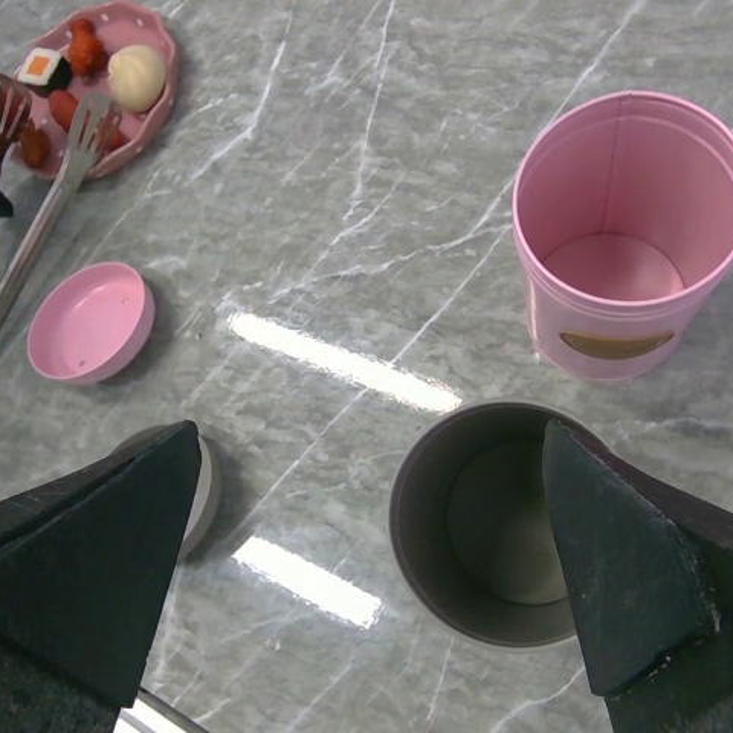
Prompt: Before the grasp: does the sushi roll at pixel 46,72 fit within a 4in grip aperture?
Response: yes

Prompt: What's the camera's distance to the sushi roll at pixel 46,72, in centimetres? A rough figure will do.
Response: 58cm

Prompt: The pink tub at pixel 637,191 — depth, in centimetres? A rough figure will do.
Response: 35cm

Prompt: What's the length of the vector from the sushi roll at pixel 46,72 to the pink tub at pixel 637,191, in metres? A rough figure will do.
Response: 0.56m

